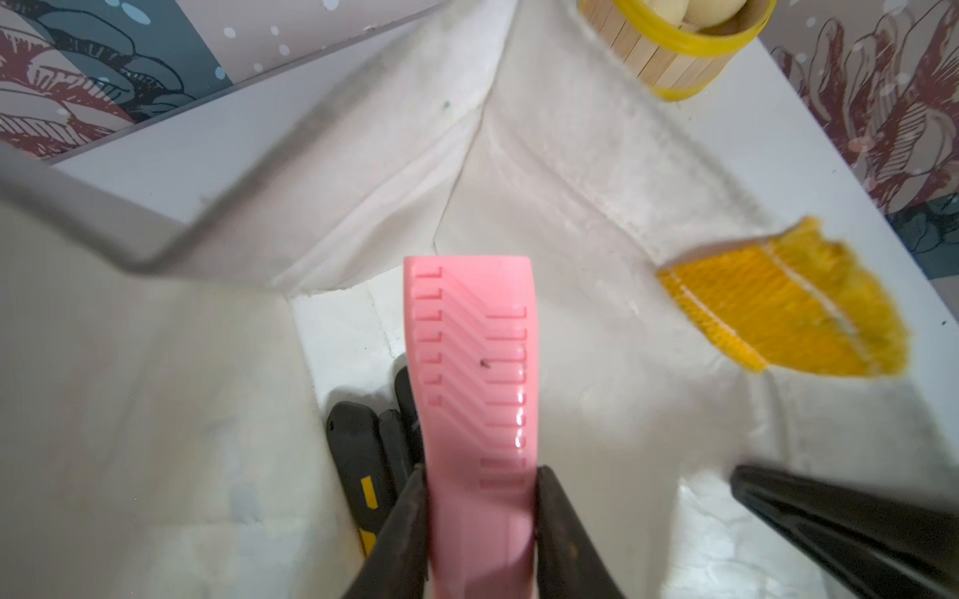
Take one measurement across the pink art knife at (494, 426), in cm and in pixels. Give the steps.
Real size ≈ 2.8 cm
Edge pixels: (420, 428), (537, 426)
Apparent size = √((537 - 420)² + (428 - 426)²) = 117 px
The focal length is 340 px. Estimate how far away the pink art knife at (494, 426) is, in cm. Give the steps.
Distance = focal length × real size / apparent size = 340 × 2.8 / 117 = 8.1 cm
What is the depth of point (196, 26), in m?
0.276
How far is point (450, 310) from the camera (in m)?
0.081
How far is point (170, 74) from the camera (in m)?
0.290
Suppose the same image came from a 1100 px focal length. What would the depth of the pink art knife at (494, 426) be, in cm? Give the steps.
Distance = focal length × real size / apparent size = 1100 × 2.8 / 117 = 26.3 cm
